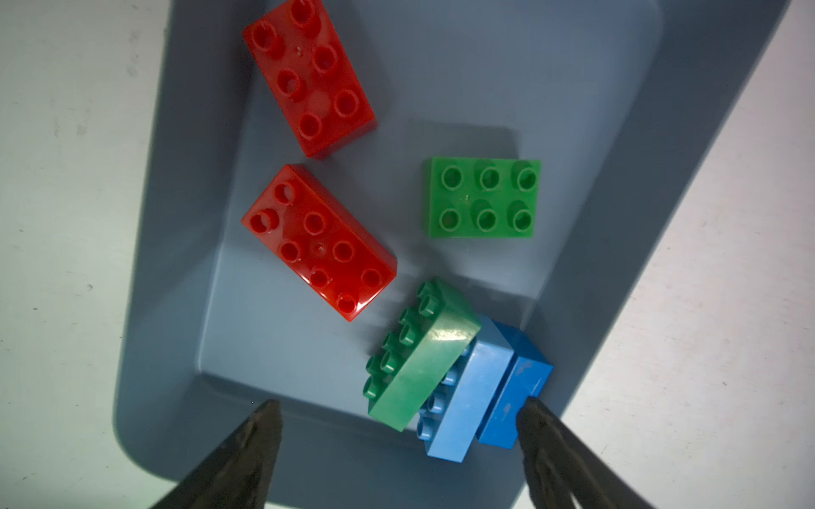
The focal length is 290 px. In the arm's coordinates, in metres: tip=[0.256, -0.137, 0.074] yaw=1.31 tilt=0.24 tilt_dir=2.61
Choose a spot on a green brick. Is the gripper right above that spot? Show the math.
Green brick: pixel (423, 352)
Where the gripper would land: (398, 346)
Error right in the picture ≈ 0.011 m
Error up in the picture ≈ 0.001 m
Picture right, in the arm's axes = (cos(yaw), sin(yaw)) = (cos(1.31), sin(1.31)) = (0.258, 0.966)
Picture up, in the arm's axes = (-sin(yaw), cos(yaw)) = (-0.966, 0.258)
Move = error right · picture right + error up · picture up = 0.011 · (0.258, 0.966) + 0.001 · (-0.966, 0.258) = (0.002, 0.011) m
New position = tip + move = (0.256, -0.137) + (0.002, 0.011) = (0.258, -0.126) m
Length of the move = √(0.002² + 0.011²) = 0.011 m
Lined up (within 0.02 m)? 0.011 < 0.02, so yes
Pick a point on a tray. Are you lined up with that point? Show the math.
Tray: pixel (185, 221)
Where the gripper would land: (398, 346)
Error right in the picture ≈ -0.087 m
Error up in the picture ≈ 0.054 m
Picture right, in the arm's axes = (cos(yaw), sin(yaw)) = (cos(1.31), sin(1.31)) = (0.258, 0.966)
Picture up, in the arm's axes = (-sin(yaw), cos(yaw)) = (-0.966, 0.258)
Move = error right · picture right + error up · picture up = -0.087 · (0.258, 0.966) + 0.054 · (-0.966, 0.258) = (-0.075, -0.070) m
New position = tip + move = (0.256, -0.137) + (-0.075, -0.070) = (0.181, -0.207) m
Length of the move = √((-0.075)² + (-0.070)²) = 0.103 m
Lined up (within 0.02 m)? 0.103 ≥ 0.02, so no
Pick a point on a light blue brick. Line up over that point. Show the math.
Light blue brick: pixel (467, 397)
Where the gripper would land: (398, 346)
Error right in the picture ≈ 0.032 m
Error up in the picture ≈ -0.024 m
Picture right, in the arm's axes = (cos(yaw), sin(yaw)) = (cos(1.31), sin(1.31)) = (0.258, 0.966)
Picture up, in the arm's axes = (-sin(yaw), cos(yaw)) = (-0.966, 0.258)
Move = error right · picture right + error up · picture up = 0.032 · (0.258, 0.966) + (-0.024) · (-0.966, 0.258) = (0.031, 0.025) m
New position = tip + move = (0.256, -0.137) + (0.031, 0.025) = (0.287, -0.112) m
Length of the move = √(0.031² + 0.025²) = 0.040 m
Lined up to begin with (within 0.02 m)? 0.040 ≥ 0.02, so no
